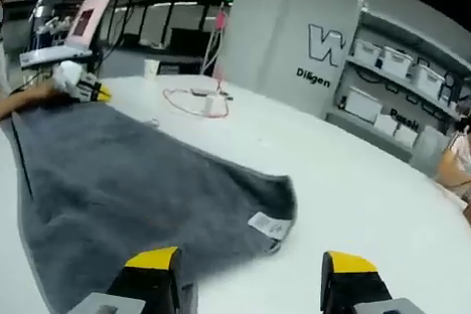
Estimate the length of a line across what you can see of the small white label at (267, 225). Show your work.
Physical span ≈ 5.3 cm
Edge pixels: (248, 220), (288, 231)
Span in pixels = √((288 − 248)² + (231 − 220)²) = 41 px
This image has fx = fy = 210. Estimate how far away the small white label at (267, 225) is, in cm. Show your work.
Distance from the camera = focal length × physical span ÷ span in pixels = 210 × 5.3 ÷ 41 = 27.1 cm
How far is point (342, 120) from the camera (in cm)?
219.0
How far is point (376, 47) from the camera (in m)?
1.620
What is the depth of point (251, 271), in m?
0.199
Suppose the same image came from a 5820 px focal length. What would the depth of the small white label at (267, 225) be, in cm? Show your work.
Distance from the camera = focal length × physical span ÷ span in pixels = 5820 × 5.3 ÷ 41 = 752.3 cm
